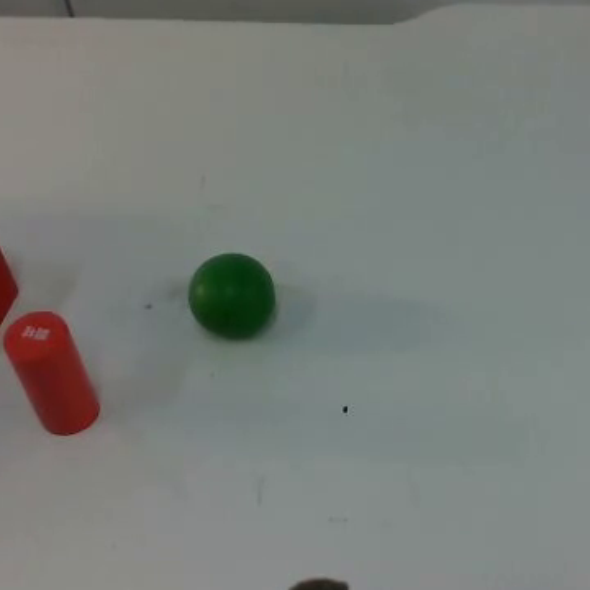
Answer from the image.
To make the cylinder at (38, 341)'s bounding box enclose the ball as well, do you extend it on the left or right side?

Right

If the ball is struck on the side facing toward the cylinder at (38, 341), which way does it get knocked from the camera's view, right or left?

Right

